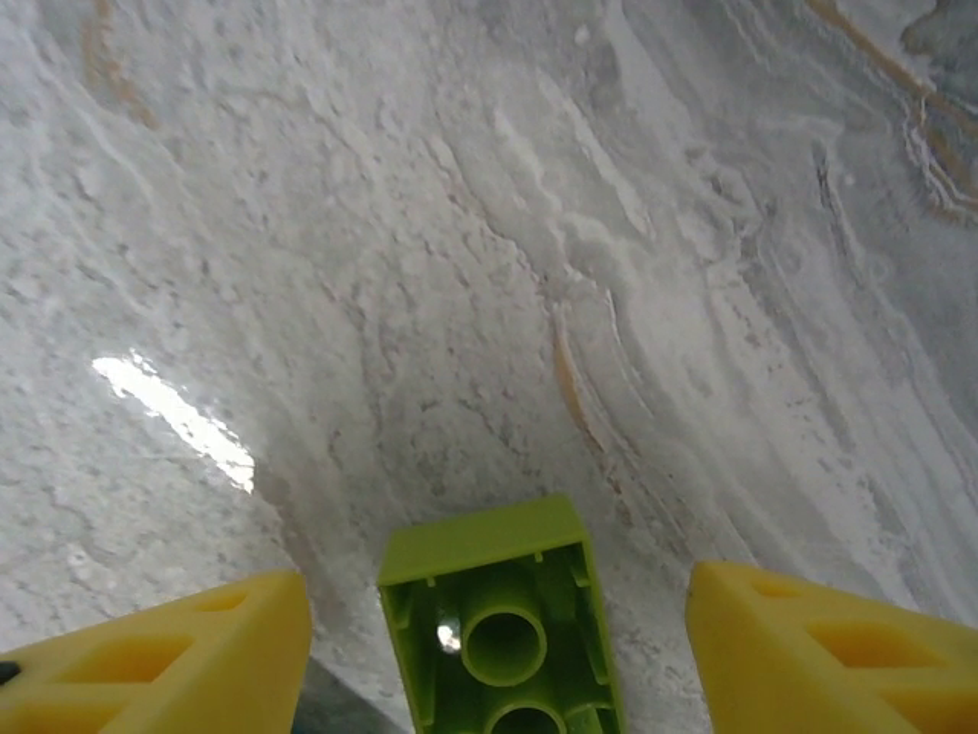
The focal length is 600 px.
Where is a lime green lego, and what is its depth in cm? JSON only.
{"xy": [491, 595], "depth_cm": 9.2}
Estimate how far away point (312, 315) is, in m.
0.10
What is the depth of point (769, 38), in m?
0.10
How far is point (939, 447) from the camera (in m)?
0.11
